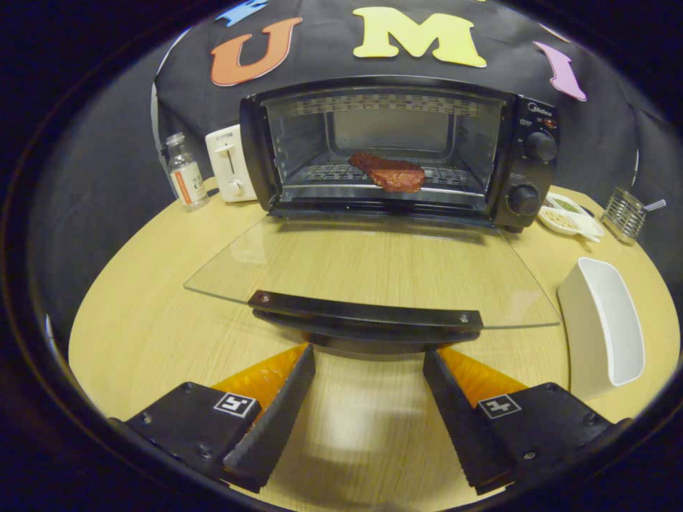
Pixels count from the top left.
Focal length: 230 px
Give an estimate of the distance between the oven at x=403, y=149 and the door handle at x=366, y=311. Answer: Just about 38.7 centimetres.
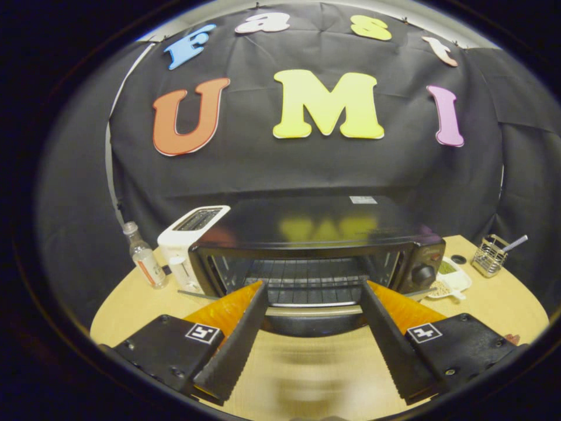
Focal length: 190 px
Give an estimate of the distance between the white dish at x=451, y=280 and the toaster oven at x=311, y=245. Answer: Just about 37.5 centimetres.
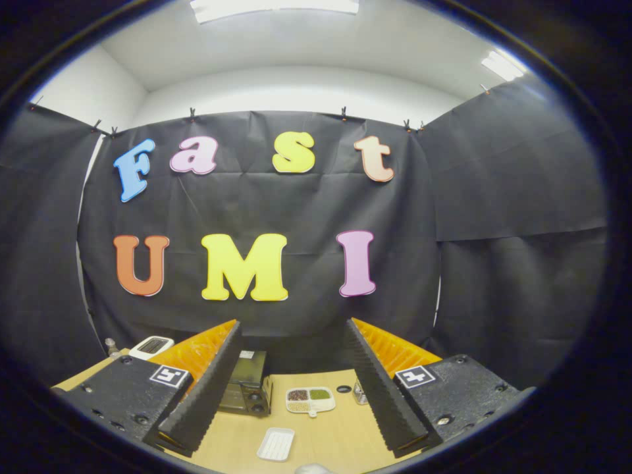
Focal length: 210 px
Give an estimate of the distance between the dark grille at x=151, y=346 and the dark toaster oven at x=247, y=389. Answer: Just about 48.0 centimetres.
